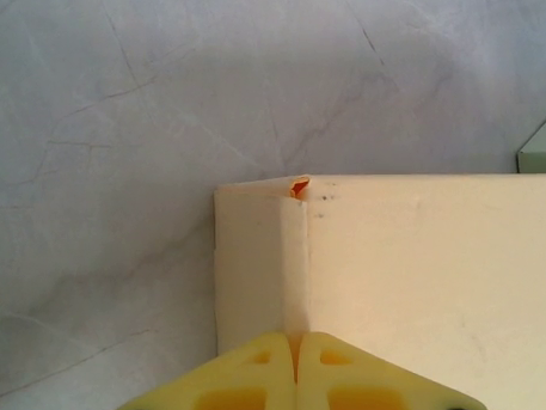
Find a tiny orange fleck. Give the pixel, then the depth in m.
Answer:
(299, 185), 0.096 m

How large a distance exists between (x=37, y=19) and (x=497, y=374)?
13.4cm

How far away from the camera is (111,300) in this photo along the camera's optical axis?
0.351ft

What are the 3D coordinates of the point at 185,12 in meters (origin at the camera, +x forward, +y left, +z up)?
(0.117, 0.022, 0.049)

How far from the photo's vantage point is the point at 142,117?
110 millimetres

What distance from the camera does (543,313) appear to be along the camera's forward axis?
0.414 feet

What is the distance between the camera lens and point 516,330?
0.398 feet

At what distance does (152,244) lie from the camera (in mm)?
113

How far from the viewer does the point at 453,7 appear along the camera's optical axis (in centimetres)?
22.2

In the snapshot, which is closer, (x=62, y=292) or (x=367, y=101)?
(x=62, y=292)

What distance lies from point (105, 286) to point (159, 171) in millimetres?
29

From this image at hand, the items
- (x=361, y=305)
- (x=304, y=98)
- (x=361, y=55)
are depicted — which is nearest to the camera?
(x=361, y=305)

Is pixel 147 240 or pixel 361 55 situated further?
pixel 361 55

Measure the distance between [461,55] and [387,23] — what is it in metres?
0.070

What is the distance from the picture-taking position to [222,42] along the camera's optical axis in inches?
4.94

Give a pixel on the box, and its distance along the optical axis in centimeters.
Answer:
(454, 289), 11.0 centimeters

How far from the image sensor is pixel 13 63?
0.297 feet

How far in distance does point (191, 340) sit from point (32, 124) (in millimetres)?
64

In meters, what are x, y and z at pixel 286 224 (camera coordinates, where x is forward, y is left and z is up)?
(0.094, -0.003, -0.004)
